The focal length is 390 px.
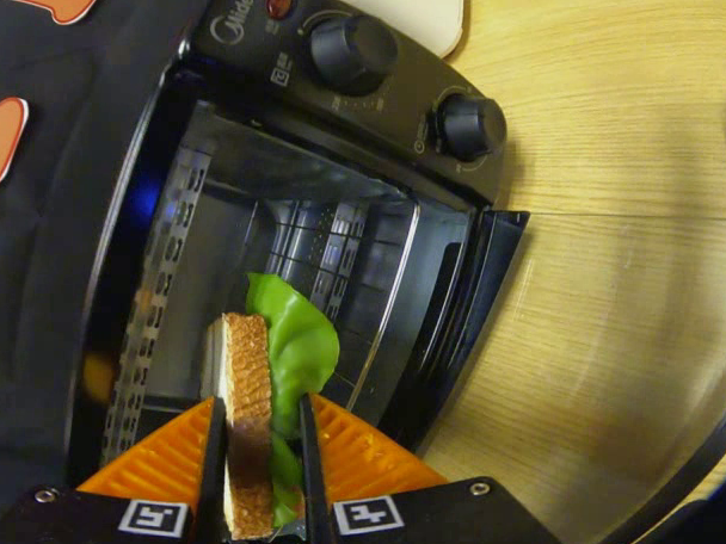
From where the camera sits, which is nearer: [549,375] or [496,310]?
[549,375]

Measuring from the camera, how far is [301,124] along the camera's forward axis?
12.3cm

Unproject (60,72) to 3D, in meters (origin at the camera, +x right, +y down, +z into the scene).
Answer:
(-0.397, -0.321, 0.349)

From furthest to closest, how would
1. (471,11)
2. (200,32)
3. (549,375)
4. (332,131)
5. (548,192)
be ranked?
(471,11)
(548,192)
(549,375)
(332,131)
(200,32)

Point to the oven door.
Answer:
(675, 483)

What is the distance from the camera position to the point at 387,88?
137 mm

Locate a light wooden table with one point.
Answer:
(615, 60)

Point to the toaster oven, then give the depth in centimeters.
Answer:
[340, 155], 14.4 centimeters

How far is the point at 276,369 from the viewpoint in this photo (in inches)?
5.61

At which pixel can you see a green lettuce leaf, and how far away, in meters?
[299,340], 0.148 meters

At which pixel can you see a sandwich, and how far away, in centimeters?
(251,418), 12.7 centimeters

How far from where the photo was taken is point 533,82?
0.718ft

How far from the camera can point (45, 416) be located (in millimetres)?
461

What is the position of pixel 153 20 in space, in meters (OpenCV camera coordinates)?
(-0.281, -0.431, 0.401)

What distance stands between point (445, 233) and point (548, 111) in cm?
11.9

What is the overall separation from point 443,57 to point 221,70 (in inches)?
10.40

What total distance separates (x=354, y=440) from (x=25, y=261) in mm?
537

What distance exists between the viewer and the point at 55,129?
1.213ft

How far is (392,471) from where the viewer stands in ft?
0.313

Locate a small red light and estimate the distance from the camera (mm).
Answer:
[280, 5], 102 mm

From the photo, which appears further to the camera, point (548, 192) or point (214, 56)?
point (548, 192)

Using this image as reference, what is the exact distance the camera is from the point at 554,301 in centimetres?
19.0

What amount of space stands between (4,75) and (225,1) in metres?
0.531
